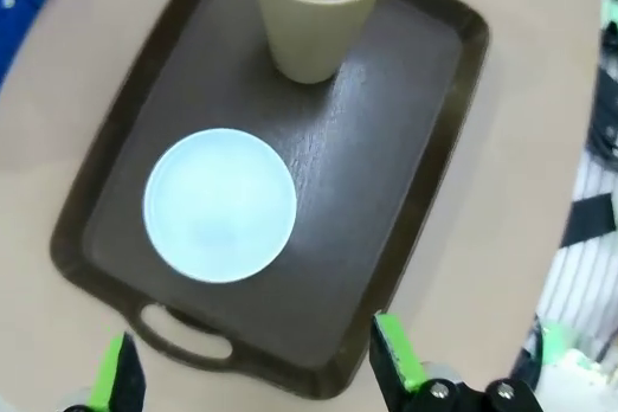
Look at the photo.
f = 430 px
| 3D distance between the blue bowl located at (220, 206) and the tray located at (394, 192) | 0.15 metres |
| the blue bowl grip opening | 0.12 metres |
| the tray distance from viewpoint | 0.37 metres |
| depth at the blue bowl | 0.34 metres |
